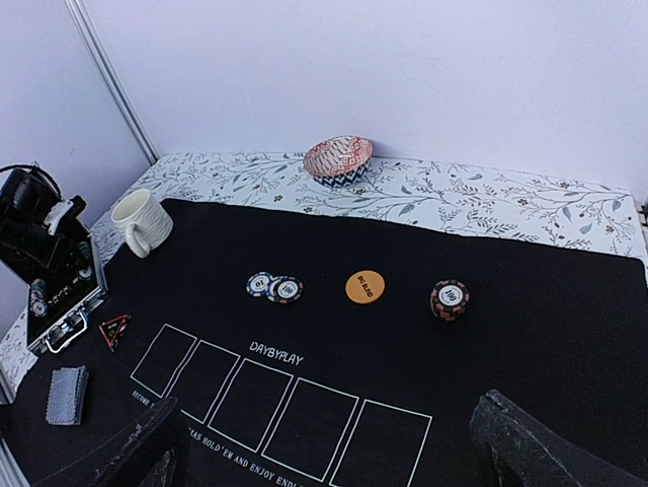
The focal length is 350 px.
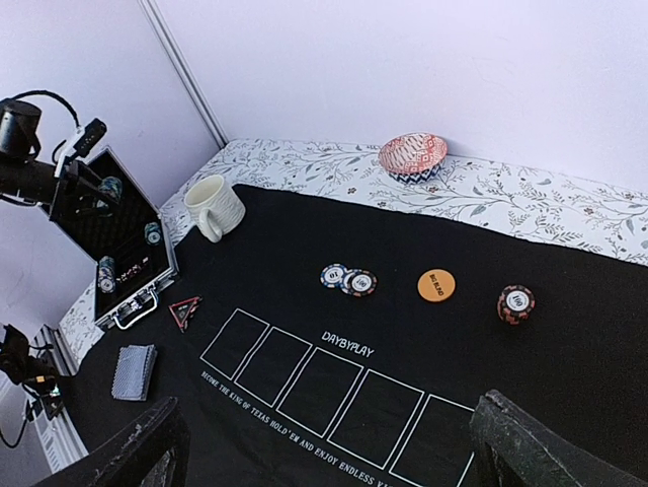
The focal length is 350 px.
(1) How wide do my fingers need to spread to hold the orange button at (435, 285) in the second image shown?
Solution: I'd put it at 2 in.
